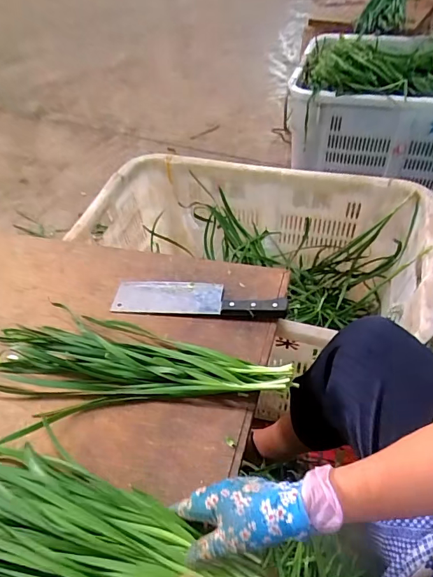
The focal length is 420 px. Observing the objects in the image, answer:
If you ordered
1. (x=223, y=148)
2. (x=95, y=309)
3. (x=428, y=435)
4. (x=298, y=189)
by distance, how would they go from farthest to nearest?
(x=223, y=148)
(x=298, y=189)
(x=95, y=309)
(x=428, y=435)

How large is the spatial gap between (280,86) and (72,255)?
1.593 meters

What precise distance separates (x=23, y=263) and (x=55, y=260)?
0.176ft

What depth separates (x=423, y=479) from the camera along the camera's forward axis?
320mm

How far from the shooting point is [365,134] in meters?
1.230

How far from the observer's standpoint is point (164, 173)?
3.410 feet

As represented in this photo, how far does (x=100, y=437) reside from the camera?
1.606 ft

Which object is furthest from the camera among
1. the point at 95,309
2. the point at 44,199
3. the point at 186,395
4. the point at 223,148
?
the point at 223,148

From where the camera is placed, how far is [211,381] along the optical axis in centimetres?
51.6

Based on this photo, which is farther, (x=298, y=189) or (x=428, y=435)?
(x=298, y=189)

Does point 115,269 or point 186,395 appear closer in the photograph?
point 186,395

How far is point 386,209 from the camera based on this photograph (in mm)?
921

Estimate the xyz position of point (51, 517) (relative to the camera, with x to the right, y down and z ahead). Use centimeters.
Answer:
(-16.6, 23.0, 37.8)

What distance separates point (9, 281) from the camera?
0.703 metres

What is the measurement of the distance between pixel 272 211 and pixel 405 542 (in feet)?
2.435

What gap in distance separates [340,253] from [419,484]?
0.739 metres

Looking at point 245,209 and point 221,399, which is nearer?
point 221,399

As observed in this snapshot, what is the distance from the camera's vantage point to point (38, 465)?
456 mm

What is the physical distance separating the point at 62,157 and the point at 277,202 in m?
1.012

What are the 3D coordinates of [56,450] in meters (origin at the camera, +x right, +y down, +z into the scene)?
(-0.190, 0.194, 0.465)

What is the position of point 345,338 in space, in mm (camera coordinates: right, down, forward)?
(157, 68, 520)

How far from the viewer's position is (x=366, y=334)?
502mm

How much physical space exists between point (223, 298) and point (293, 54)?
206.7cm
